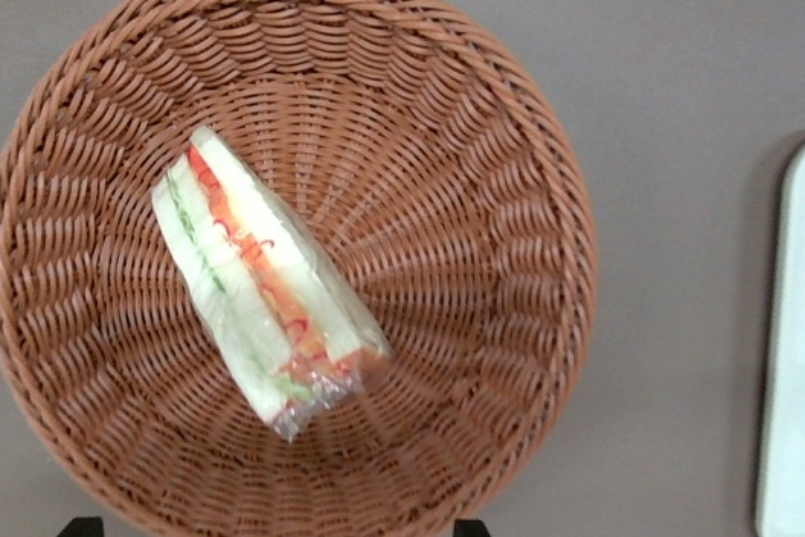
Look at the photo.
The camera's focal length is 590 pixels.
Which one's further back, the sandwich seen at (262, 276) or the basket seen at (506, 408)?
the basket
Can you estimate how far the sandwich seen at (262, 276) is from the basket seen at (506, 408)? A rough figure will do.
15 centimetres
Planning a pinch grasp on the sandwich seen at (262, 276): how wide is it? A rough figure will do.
6 centimetres
